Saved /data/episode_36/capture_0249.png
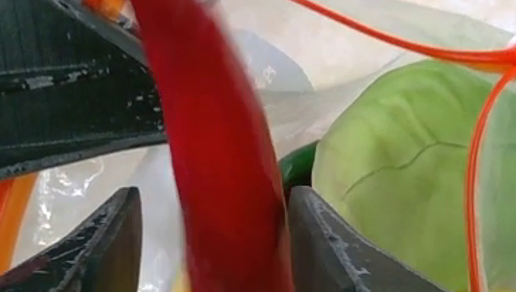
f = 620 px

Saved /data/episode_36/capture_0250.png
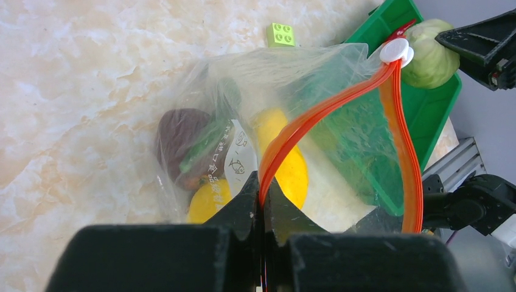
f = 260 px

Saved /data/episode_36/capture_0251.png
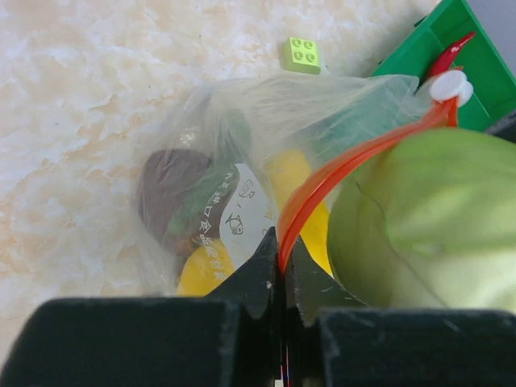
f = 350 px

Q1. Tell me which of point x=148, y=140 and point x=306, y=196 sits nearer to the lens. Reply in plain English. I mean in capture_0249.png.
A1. Should be point x=306, y=196.

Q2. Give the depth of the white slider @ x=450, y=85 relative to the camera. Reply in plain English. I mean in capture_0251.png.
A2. Its depth is about 14cm.

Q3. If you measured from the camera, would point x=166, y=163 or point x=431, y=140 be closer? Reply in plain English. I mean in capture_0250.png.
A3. Point x=166, y=163 is in front.

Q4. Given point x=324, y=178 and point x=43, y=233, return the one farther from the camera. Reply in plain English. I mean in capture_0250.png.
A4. It's point x=324, y=178.

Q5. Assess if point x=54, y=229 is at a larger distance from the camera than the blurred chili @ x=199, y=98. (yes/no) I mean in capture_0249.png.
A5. Yes

